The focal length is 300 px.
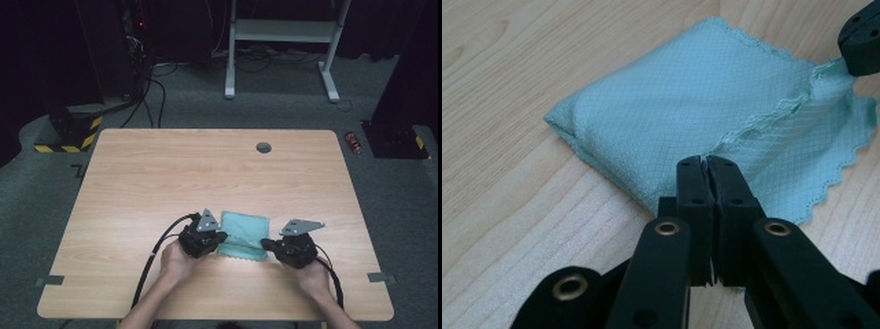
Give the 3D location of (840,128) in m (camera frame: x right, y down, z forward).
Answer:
(0.095, -0.019, 0.151)

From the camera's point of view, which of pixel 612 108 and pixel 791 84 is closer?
pixel 612 108

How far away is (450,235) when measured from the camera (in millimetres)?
131

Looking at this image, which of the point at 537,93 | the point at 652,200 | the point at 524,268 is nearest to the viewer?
the point at 652,200

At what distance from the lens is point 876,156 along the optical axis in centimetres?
14.5

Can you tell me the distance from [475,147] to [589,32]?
0.328 feet

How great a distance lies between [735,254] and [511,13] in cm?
22.0

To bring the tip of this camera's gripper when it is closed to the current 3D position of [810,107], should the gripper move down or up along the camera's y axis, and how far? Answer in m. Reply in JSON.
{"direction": "up", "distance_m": 0.032}

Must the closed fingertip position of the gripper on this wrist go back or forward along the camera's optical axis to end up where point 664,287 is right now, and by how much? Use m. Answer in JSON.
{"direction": "back", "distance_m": 0.058}

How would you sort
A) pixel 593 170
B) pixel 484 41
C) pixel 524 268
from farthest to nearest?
pixel 484 41 > pixel 593 170 > pixel 524 268

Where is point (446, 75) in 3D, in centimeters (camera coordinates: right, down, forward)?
(-12.5, -5.2, 17.9)

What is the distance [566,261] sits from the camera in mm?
125

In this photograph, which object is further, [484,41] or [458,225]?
[484,41]

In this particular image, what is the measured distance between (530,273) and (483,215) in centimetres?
3.6

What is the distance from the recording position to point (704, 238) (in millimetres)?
78

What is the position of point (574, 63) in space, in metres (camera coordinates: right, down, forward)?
(-0.052, -0.061, 0.182)

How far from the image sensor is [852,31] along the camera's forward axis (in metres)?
0.124

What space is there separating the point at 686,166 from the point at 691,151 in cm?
2.3

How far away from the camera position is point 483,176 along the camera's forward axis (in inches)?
5.72

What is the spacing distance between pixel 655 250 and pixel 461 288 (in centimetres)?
10.0

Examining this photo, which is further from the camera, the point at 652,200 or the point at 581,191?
the point at 581,191

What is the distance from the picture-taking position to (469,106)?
16.7 cm

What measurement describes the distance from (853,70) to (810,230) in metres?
0.070

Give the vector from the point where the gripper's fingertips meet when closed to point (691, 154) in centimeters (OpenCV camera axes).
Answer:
(-0.3, -1.2, 0.5)

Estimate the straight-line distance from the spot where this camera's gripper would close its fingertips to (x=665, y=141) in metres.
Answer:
0.023

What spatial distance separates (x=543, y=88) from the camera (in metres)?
0.172

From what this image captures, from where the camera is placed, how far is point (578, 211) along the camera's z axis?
135mm
